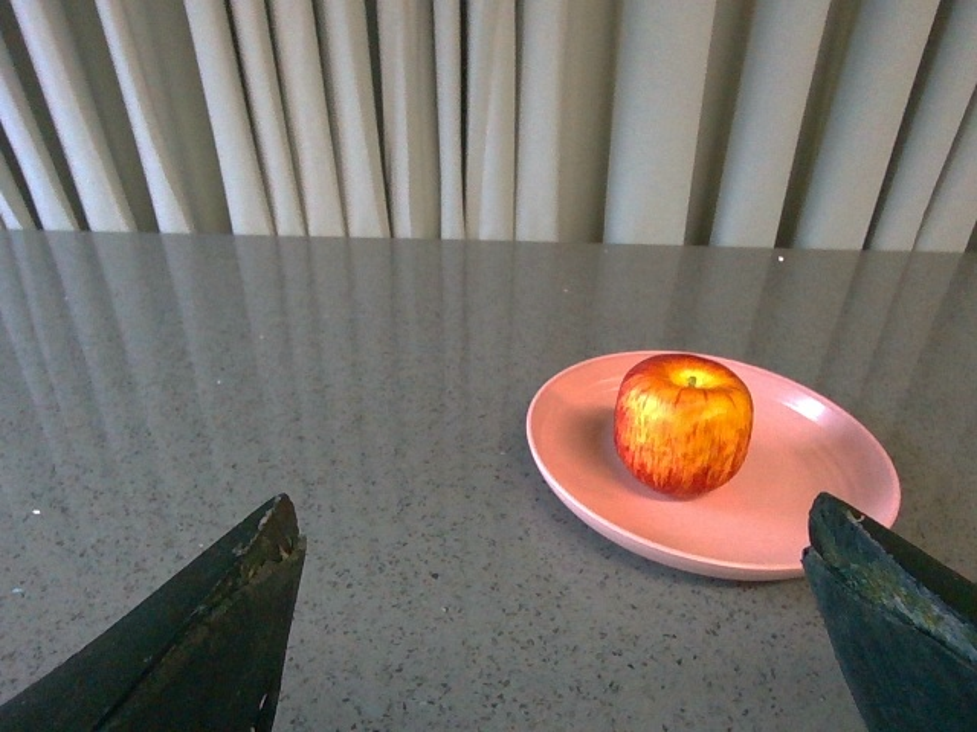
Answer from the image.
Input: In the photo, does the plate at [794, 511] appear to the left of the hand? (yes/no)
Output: no
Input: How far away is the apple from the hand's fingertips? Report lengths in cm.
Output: 20.7 centimetres
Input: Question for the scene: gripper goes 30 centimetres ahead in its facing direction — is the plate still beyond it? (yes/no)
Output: no
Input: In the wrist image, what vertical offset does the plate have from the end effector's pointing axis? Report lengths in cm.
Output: 15.3 centimetres down
